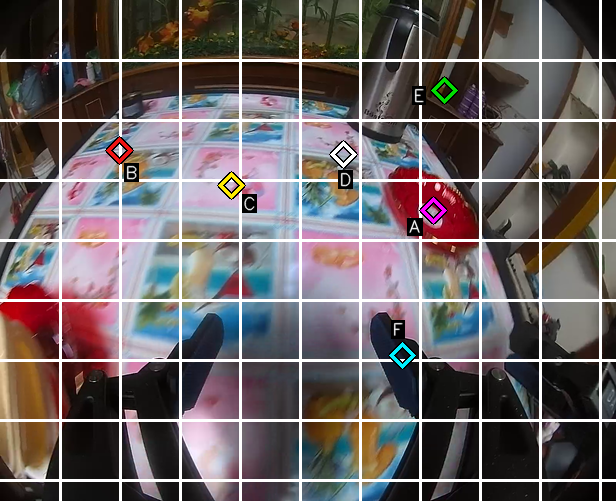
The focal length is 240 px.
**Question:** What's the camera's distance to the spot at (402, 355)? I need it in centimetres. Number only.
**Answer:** 8.1

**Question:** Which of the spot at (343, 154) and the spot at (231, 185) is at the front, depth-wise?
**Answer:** spot at (231, 185)

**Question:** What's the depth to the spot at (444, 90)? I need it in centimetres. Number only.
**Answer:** 102.8

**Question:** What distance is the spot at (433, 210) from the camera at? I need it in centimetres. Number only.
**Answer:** 31.9

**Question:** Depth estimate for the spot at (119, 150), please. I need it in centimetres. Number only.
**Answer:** 30.5

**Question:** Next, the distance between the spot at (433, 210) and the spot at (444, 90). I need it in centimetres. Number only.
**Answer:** 141.2

